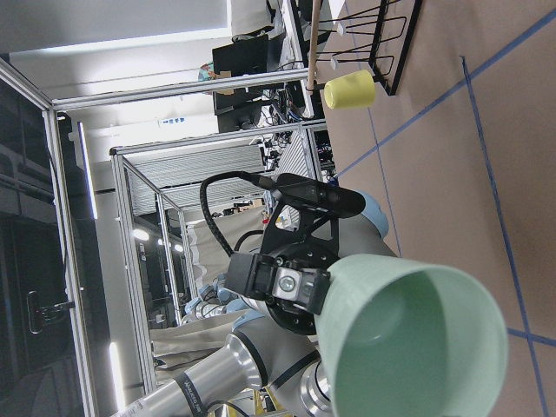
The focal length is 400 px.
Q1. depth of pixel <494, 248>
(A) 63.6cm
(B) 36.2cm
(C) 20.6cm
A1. (A)

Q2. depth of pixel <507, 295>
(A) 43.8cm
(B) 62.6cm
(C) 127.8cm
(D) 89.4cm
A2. (B)

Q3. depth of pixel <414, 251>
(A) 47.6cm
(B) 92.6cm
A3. (B)

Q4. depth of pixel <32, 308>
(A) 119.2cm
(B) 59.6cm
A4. (A)

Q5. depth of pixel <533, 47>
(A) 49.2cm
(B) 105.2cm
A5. (A)

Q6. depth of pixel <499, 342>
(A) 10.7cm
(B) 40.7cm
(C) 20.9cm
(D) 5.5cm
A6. (C)

